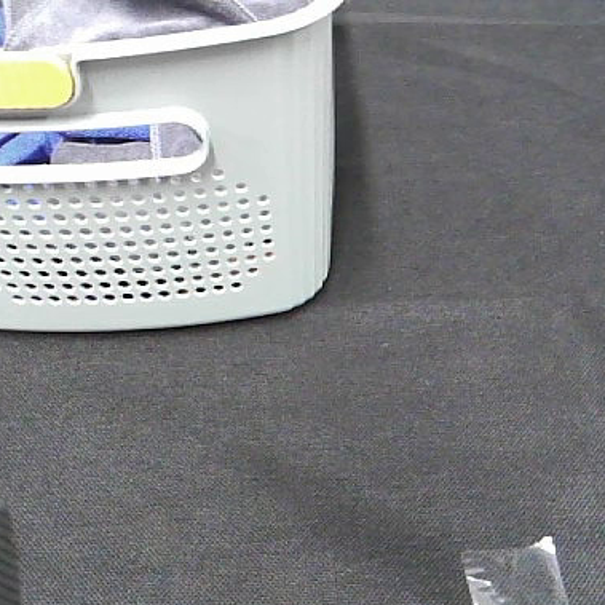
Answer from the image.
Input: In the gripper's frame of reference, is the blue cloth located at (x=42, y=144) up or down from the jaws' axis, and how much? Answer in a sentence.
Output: In the end effector frame, the vertical misalignment between the approach axis and the blue cloth located at (x=42, y=144) is 1.6 centimeters up.
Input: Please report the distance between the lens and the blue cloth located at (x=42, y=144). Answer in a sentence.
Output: The blue cloth located at (x=42, y=144) lies at roughly 49.3 centimeters from the camera.
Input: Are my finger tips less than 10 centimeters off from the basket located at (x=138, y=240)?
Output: nope
